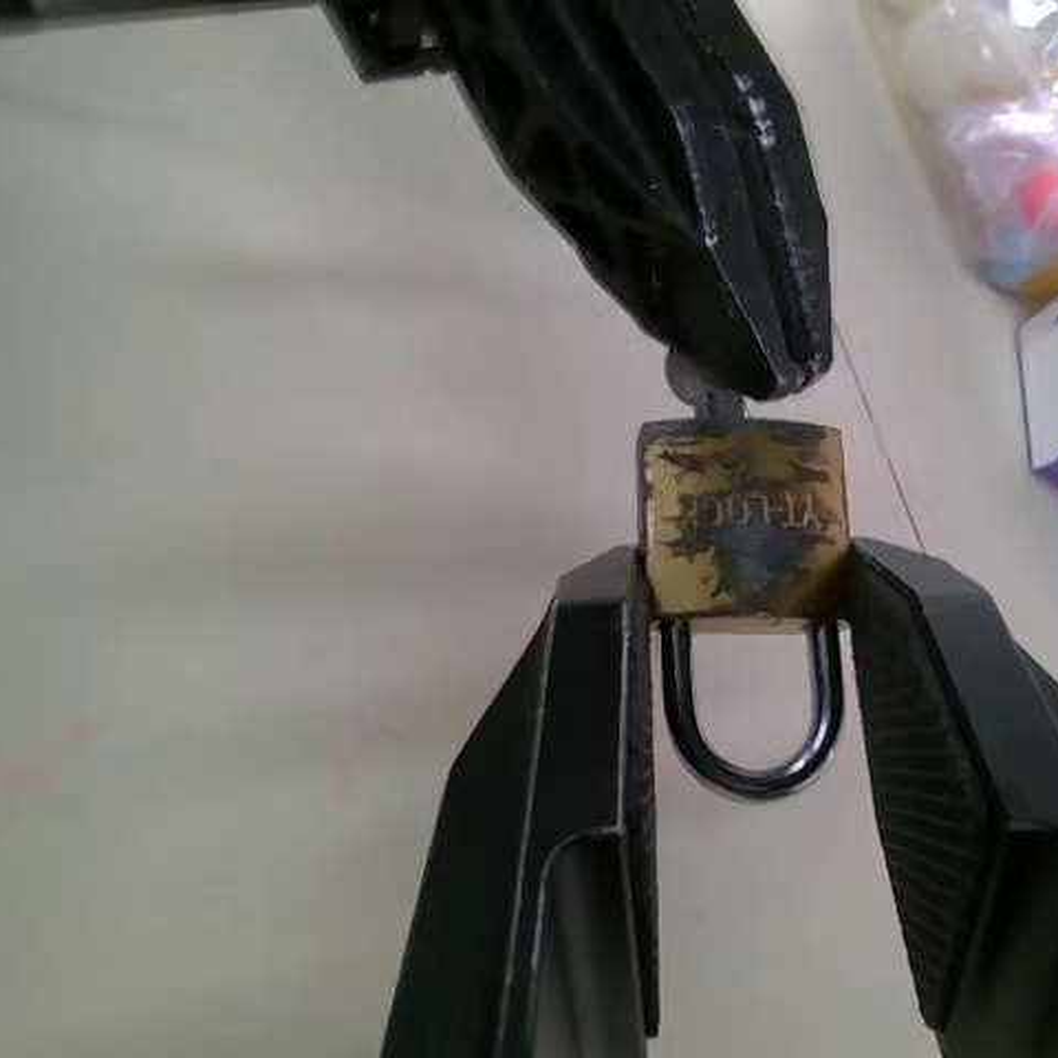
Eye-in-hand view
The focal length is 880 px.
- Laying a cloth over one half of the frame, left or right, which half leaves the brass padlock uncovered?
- left
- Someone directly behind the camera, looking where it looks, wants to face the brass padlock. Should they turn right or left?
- right
